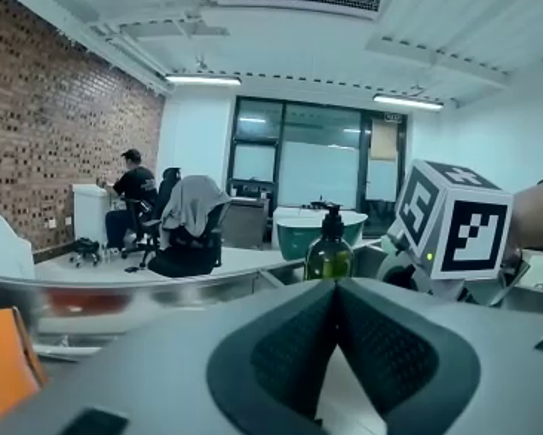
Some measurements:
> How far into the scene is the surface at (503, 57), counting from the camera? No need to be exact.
It's roughly 154 centimetres from the lens.
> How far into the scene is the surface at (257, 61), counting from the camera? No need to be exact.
It's roughly 366 centimetres from the lens.
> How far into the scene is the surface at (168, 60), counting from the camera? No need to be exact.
It's roughly 384 centimetres from the lens.
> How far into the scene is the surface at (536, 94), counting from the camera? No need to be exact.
It's roughly 144 centimetres from the lens.
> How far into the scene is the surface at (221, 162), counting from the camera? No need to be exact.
It's roughly 518 centimetres from the lens.
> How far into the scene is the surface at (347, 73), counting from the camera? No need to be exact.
It's roughly 353 centimetres from the lens.
